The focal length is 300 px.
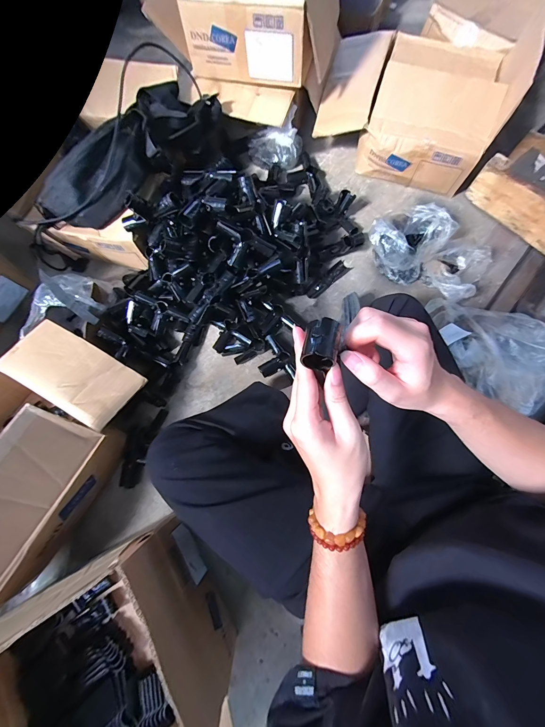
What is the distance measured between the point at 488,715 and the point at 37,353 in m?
0.777

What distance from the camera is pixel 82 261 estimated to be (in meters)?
0.787

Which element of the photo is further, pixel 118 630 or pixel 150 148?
pixel 150 148

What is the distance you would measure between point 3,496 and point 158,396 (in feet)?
0.994

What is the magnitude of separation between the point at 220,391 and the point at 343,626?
1.633 ft

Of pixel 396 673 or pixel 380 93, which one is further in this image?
pixel 380 93

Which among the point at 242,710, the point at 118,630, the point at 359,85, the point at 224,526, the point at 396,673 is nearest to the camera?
the point at 396,673

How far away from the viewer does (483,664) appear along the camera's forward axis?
0.196 metres

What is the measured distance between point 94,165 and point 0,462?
22.98 inches

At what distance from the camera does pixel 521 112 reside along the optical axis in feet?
2.820

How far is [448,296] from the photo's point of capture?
668mm

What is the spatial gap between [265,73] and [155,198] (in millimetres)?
401

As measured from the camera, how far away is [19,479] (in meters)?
0.477

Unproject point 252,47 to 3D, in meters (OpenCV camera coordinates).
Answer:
(-0.044, -0.704, 0.672)

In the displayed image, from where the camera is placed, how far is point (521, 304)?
708 millimetres

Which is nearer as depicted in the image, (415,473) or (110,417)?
(415,473)

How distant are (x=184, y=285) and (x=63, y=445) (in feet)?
1.289

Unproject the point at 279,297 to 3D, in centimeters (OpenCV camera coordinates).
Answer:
(1.8, -16.6, 75.9)

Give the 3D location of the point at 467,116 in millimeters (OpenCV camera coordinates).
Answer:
(433, -549, 670)

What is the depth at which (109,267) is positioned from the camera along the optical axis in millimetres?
801

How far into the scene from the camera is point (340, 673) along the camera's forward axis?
275 millimetres

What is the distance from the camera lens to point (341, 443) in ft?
0.850

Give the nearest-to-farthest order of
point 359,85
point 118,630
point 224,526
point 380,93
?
1. point 224,526
2. point 118,630
3. point 380,93
4. point 359,85
